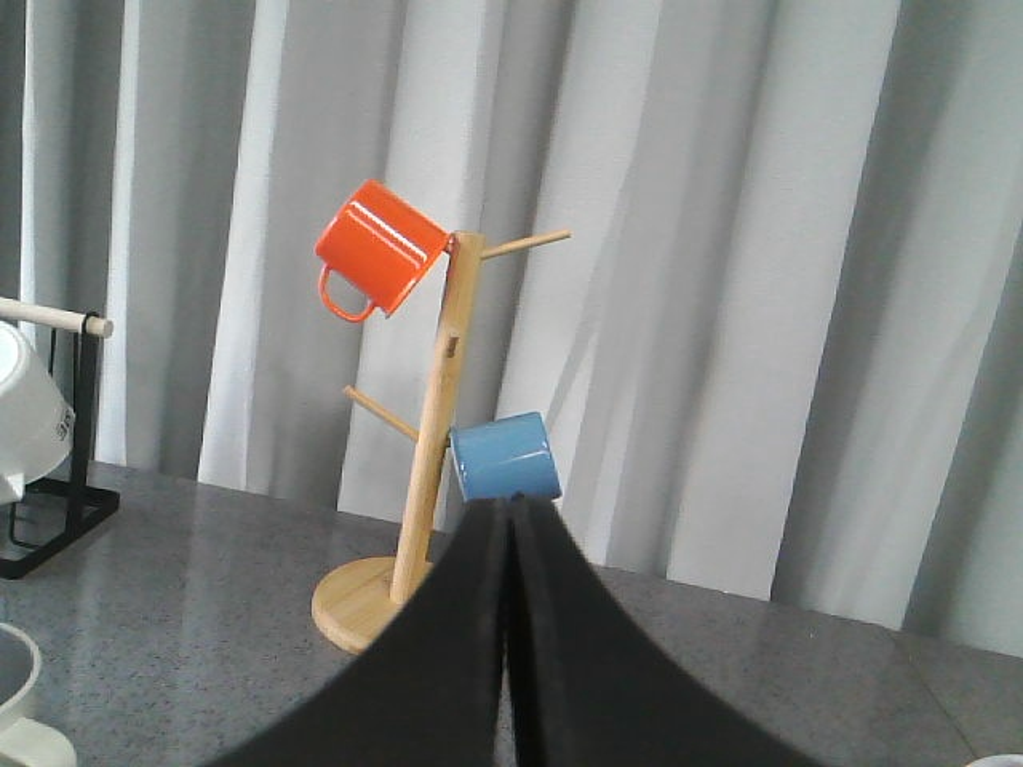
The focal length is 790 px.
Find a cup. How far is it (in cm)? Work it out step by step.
Location: (378, 243)
Opposite edges: (328, 226), (412, 288)
Size in the image = sqrt((412 - 328)^2 + (288 - 226)^2) = 104 px
Actual size ≈ 6.7 cm
Depth = focal length * actual size / size in the image = 790 * 6.7 / 104 = 50.9 cm
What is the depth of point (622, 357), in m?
0.692
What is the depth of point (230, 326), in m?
0.711
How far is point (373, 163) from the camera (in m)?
0.698
